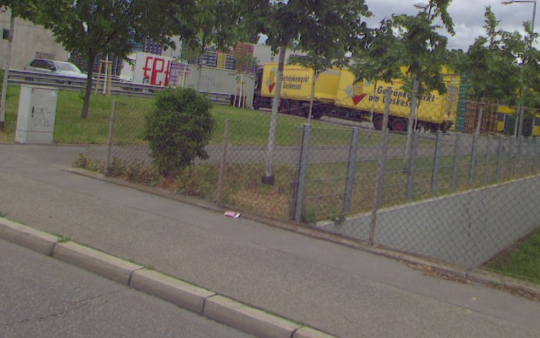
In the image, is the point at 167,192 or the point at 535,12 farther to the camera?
the point at 535,12

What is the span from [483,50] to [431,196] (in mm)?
10366

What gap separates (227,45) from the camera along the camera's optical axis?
18198 millimetres

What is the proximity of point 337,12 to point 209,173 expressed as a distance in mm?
3162

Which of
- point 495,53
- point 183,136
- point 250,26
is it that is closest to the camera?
point 250,26

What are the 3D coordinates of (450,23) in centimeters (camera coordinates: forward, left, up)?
(1399, -421, 326)

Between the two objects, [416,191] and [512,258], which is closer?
[416,191]

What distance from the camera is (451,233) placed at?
11.8 meters

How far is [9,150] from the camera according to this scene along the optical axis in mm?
10529

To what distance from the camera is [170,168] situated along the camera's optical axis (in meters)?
9.24

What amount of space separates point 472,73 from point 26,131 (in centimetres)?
1413

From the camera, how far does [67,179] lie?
8377mm

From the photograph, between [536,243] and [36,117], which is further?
[536,243]

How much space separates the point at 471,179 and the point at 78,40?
13.0 metres

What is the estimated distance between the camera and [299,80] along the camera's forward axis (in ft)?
148

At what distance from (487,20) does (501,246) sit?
25.7ft

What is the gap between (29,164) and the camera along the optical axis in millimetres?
9207

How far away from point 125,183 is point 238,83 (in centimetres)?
3190

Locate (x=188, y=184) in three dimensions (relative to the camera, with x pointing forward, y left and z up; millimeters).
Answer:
(7908, 1030, -176)

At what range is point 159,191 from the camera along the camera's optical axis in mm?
8012

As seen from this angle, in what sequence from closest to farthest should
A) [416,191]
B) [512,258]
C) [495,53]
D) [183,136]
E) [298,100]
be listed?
[183,136], [416,191], [512,258], [495,53], [298,100]

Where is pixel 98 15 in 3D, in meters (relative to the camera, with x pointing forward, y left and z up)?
(17.78, 5.00, 4.30)

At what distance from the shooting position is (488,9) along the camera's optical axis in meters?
19.6
